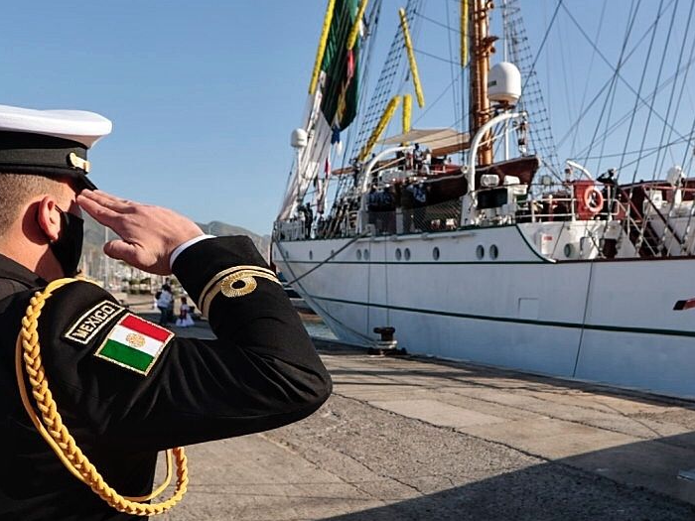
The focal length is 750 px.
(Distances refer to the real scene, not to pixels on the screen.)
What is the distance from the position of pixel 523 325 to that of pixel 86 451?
1246 cm

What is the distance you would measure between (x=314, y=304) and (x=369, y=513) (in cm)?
1753

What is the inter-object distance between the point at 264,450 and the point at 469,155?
30.1 feet

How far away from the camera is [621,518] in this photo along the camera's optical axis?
431 centimetres

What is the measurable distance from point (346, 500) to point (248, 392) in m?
4.15

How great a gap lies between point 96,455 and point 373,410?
7481 millimetres

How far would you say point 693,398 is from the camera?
9.22 meters

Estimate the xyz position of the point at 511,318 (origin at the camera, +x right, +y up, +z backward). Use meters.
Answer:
(3.03, -1.06, -13.36)

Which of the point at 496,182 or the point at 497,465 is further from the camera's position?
the point at 496,182

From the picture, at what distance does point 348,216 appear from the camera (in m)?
21.7

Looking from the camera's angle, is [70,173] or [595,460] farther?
[595,460]

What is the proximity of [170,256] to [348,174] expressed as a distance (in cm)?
2165

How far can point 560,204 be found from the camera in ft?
47.2

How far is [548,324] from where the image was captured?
12409 millimetres

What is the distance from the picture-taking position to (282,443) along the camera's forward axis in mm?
6928

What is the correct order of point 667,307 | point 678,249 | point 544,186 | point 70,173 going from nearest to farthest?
point 70,173 → point 667,307 → point 678,249 → point 544,186

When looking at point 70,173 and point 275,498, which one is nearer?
point 70,173

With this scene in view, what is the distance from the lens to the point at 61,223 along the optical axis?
1.45 m

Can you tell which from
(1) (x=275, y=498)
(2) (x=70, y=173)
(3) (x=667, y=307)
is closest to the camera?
(2) (x=70, y=173)

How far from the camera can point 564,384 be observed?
35.4ft

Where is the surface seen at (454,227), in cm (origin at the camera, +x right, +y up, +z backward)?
(225, 66, -1529)

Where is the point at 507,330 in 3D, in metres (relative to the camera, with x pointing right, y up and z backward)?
(2.99, -1.30, -13.48)

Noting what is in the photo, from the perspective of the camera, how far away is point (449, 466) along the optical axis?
5.76 metres
